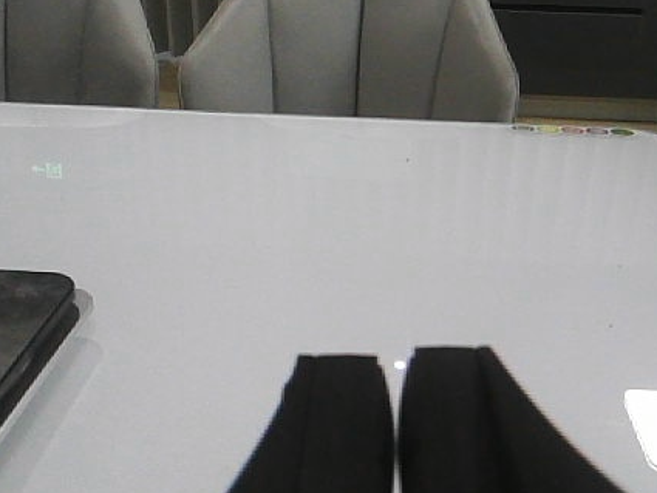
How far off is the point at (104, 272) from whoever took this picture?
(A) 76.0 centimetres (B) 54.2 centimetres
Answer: B
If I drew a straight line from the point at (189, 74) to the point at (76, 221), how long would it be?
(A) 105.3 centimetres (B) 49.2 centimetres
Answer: B
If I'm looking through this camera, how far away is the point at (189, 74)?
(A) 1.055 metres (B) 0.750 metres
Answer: A
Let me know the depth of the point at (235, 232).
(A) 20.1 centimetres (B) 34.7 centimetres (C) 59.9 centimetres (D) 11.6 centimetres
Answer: C
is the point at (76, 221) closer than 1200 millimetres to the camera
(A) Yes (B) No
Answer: A
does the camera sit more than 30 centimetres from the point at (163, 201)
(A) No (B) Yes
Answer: B
